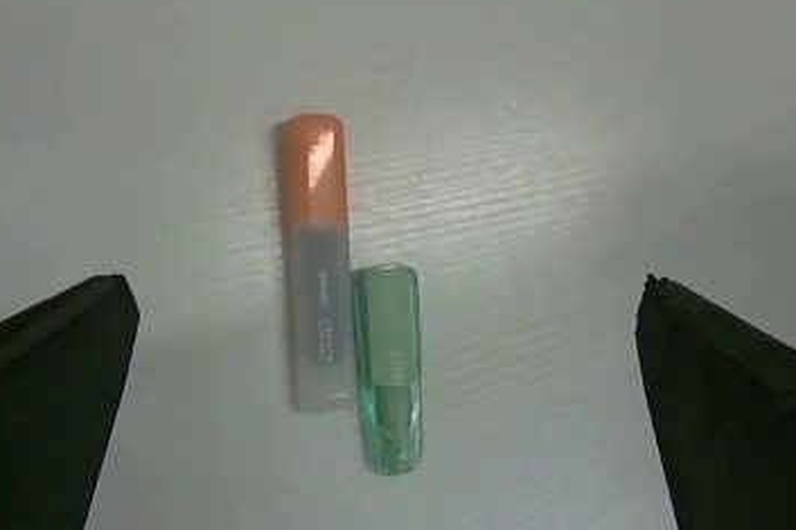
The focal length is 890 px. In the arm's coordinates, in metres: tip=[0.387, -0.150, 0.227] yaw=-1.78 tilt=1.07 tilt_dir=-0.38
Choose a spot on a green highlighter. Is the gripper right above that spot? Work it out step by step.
Green highlighter: at (386, 289)
Spot straight below the gripper: (234, 326)
Error right in the picture ~ 0.059 m
Error up in the picture ~ 0.015 m
Picture right, in the arm's axes = (cos(yaw), sin(yaw)) = (cos(-1.78), sin(-1.78)) = (-0.208, -0.978)
Picture up, in the arm's axes = (-sin(yaw), cos(yaw)) = (0.978, -0.208)
Move = error right * picture right + error up * picture up = 0.059 * (-0.208, -0.978) + 0.015 * (0.978, -0.208) = (0.002, -0.061) m
Target = tip + move = (0.387, -0.150) + (0.002, -0.061) = (0.389, -0.211) m
Length of the move = sqrt(0.002**2 + (-0.061)**2) = 0.061 m
Lined up (within 0.02 m)? 0.061 >= 0.02, so no
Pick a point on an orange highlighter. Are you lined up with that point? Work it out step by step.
Orange highlighter: at (310, 140)
Spot straight below the gripper: (234, 326)
Error right in the picture ~ 0.026 m
Error up in the picture ~ 0.072 m
Picture right, in the arm's axes = (cos(yaw), sin(yaw)) = (cos(-1.78), sin(-1.78)) = (-0.208, -0.978)
Picture up, in the arm's axes = (-sin(yaw), cos(yaw)) = (0.978, -0.208)
Move = error right * picture right + error up * picture up = 0.026 * (-0.208, -0.978) + 0.072 * (0.978, -0.208) = (0.065, -0.040) m
Target = tip + move = (0.387, -0.150) + (0.065, -0.040) = (0.452, -0.190) m
Length of the move = sqrt(0.065**2 + (-0.040)**2) = 0.076 m
Lined up (within 0.02 m)? 0.076 >= 0.02, so no
